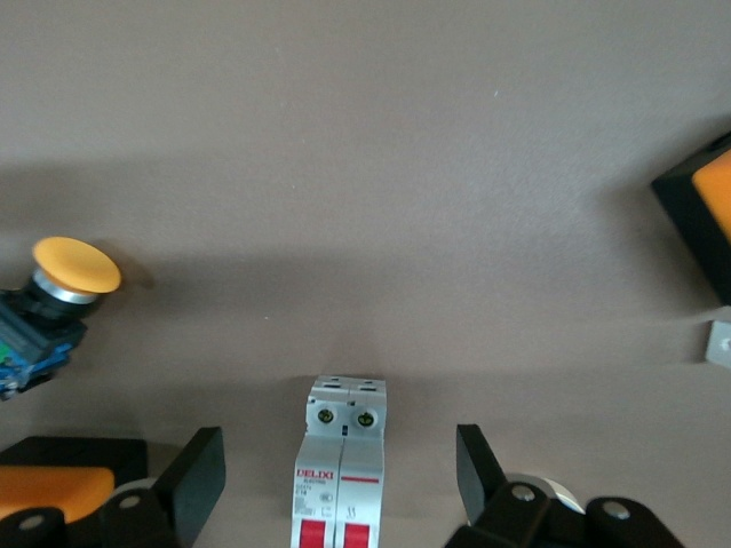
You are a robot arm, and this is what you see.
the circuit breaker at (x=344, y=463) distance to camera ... 18 centimeters.
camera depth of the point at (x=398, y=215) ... 23 centimeters.
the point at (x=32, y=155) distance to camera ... 24 centimeters.
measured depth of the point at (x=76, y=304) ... 22 centimeters.
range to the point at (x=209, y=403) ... 25 centimeters.
